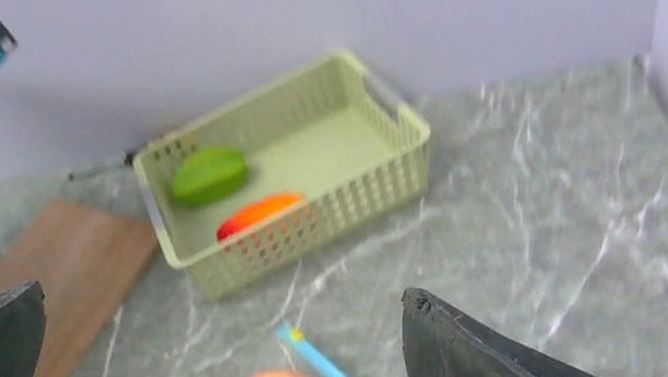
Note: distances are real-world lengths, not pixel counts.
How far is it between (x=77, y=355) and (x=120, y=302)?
0.253ft

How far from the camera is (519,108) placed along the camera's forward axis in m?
0.75

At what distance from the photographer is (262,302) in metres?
0.63

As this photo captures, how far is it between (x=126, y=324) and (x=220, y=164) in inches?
8.70

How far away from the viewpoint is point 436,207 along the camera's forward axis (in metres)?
0.67

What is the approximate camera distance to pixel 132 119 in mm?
830

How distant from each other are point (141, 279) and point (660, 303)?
51.5 cm

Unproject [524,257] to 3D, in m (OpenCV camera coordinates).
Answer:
(0.178, 0.067, 0.604)

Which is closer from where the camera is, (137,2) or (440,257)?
(440,257)

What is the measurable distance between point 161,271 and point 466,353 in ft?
2.06

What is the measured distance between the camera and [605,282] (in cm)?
57.1

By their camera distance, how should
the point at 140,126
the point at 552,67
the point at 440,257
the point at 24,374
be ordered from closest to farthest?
the point at 24,374 → the point at 440,257 → the point at 552,67 → the point at 140,126

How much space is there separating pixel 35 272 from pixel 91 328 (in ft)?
0.46

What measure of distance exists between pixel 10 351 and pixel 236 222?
52.9cm

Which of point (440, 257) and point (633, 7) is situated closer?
point (440, 257)

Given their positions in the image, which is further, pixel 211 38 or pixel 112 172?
pixel 112 172

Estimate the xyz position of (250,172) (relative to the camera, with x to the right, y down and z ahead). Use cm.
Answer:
(-10.7, -2.0, 76.9)

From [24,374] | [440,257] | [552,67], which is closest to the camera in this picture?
[24,374]

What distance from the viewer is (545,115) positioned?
73.0cm

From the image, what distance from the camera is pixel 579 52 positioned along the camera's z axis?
0.76 metres

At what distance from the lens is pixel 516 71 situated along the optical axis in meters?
0.78

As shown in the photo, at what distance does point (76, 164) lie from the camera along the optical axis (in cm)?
88.4

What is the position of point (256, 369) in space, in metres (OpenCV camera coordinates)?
(-0.076, 0.176, 0.576)
